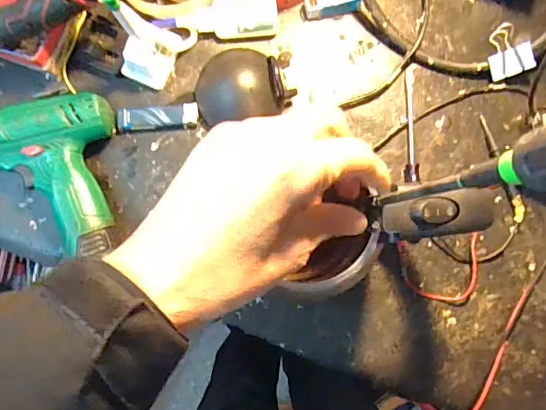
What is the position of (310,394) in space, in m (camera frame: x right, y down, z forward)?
(0.072, 0.359, 0.894)

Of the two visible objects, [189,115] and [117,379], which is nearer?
[117,379]

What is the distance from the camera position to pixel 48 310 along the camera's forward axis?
192 millimetres

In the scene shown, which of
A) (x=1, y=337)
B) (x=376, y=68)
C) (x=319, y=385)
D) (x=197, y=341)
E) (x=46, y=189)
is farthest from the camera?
(x=197, y=341)

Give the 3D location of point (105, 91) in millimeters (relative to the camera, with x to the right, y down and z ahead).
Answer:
(-175, -119, 500)

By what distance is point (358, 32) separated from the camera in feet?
1.68

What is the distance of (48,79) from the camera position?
50.1 centimetres

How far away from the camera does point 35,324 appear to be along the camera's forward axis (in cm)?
18.8

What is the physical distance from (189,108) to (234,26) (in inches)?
3.82

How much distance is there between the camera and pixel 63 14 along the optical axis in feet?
1.39

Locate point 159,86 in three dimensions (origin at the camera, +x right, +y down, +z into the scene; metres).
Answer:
(-0.119, -0.125, 0.498)

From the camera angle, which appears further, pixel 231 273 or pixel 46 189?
pixel 46 189

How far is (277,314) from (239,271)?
30.2 cm

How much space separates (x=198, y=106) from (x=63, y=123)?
0.13m

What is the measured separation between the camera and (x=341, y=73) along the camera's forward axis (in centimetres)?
50.9

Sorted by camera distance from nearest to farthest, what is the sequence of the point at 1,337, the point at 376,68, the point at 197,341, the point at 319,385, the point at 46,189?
the point at 1,337 → the point at 46,189 → the point at 376,68 → the point at 319,385 → the point at 197,341

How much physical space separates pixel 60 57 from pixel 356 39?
0.31 meters

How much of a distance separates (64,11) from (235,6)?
0.530 ft

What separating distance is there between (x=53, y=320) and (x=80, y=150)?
31.9 cm

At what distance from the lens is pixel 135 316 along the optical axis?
0.18 m

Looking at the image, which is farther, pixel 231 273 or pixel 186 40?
pixel 186 40

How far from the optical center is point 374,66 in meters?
0.51

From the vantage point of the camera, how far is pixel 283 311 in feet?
1.64
